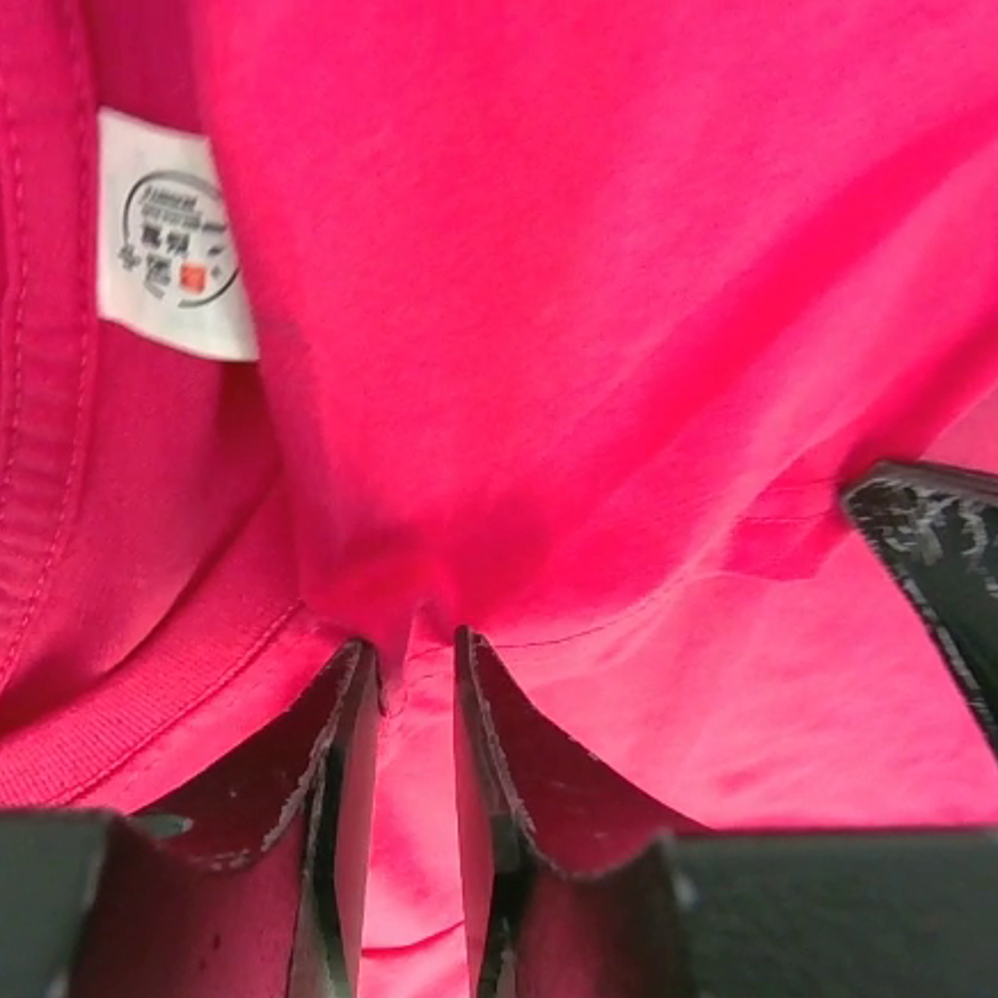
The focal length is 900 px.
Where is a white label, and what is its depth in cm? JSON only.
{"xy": [170, 284], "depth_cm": 11.0}
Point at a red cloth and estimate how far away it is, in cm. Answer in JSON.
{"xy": [614, 273], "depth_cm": 13.6}
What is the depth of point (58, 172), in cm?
10.4
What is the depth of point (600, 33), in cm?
11.3
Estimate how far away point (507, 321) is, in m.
0.134
